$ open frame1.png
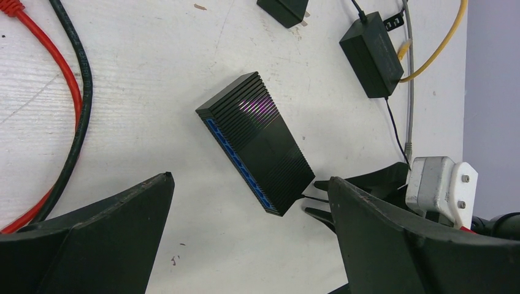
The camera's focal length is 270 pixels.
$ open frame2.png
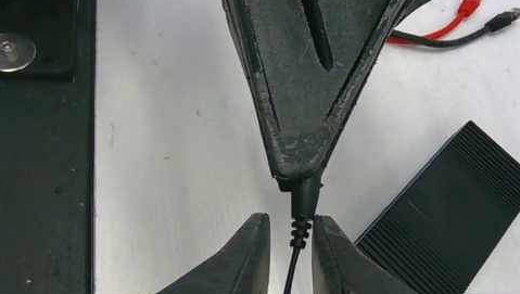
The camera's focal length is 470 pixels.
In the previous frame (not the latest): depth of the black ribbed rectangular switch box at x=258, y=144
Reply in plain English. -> The depth is 26.1 cm.
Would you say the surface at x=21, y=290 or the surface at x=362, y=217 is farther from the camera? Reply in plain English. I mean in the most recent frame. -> I think the surface at x=362, y=217.
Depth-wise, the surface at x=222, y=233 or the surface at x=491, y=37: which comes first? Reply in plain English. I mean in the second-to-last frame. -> The surface at x=222, y=233 is nearer the lens.
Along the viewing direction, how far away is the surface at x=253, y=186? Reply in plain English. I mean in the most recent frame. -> I'd say 29.9 cm.
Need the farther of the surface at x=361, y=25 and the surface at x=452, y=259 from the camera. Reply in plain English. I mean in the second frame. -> That would be the surface at x=452, y=259.
